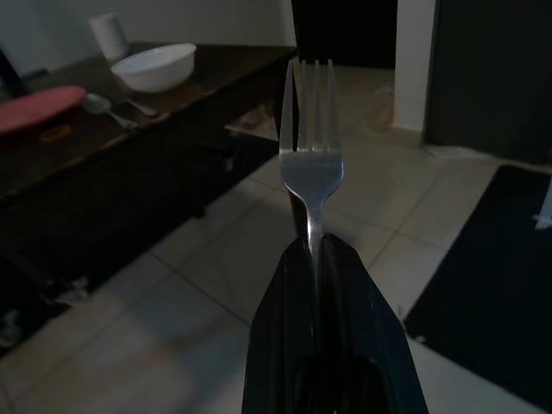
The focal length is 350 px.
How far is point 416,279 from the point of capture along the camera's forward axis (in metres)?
0.959

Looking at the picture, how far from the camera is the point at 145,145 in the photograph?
47.1 cm

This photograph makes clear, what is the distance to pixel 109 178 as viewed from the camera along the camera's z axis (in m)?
0.448

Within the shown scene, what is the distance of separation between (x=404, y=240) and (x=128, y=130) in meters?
0.874

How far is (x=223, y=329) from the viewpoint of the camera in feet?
3.148

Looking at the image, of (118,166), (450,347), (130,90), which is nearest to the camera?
(118,166)

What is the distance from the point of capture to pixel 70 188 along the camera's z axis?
1.368ft

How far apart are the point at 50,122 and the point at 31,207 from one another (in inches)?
8.57

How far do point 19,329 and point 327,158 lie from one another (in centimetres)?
122.7

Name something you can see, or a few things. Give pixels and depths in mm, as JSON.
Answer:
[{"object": "fork", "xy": [310, 163], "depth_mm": 126}]

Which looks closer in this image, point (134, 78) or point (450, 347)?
point (134, 78)

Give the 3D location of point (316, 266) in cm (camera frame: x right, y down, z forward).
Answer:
(1.0, 1.6, 9.0)

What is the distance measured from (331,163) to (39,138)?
1.710 ft

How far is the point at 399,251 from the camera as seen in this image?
104.3 cm

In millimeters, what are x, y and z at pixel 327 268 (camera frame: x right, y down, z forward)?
(12, 16, 84)

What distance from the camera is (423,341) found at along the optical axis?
833mm

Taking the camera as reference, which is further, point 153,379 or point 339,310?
point 153,379

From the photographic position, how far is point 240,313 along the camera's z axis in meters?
0.989
